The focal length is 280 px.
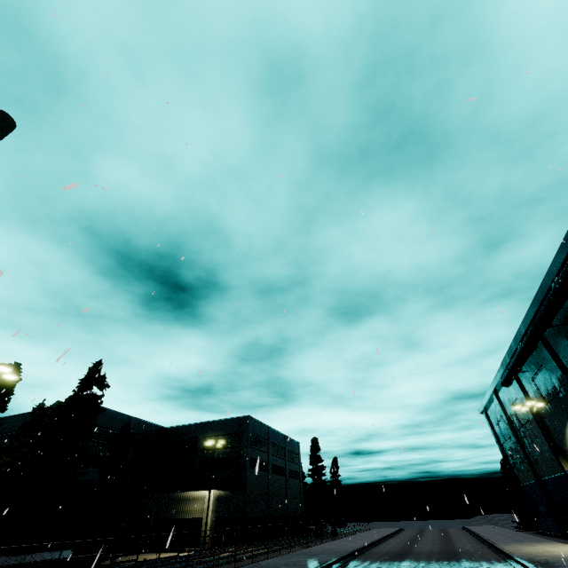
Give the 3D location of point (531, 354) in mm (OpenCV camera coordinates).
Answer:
(22683, 6475, 26062)

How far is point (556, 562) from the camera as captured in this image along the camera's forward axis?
16.3m

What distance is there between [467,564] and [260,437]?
3352 centimetres

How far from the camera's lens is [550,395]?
27.0 m

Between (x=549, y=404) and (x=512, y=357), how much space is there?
5.01 metres

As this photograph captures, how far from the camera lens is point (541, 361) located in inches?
1051

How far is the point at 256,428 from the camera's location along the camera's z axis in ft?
154

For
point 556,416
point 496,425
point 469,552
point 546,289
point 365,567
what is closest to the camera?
point 365,567

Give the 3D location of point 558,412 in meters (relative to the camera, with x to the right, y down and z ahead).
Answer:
(25.31, 11.82, 26.17)

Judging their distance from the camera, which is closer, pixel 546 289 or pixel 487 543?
pixel 546 289

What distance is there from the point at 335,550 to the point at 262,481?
21.2 m

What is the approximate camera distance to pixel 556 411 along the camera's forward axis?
26578 mm

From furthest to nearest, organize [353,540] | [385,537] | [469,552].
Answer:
[385,537]
[353,540]
[469,552]

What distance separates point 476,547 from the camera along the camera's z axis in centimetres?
2684

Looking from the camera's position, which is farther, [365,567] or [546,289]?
[546,289]

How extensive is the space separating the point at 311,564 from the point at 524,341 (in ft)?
81.1

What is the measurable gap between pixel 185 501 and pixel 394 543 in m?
24.8

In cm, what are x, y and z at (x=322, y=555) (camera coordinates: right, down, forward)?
(314, 2208, 2312)

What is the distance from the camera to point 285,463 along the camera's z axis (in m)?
53.7

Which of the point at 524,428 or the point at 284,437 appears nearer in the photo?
the point at 524,428

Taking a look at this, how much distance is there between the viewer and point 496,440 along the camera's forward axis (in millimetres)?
44969

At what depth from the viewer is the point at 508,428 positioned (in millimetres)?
38188

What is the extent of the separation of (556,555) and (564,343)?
14.4 meters
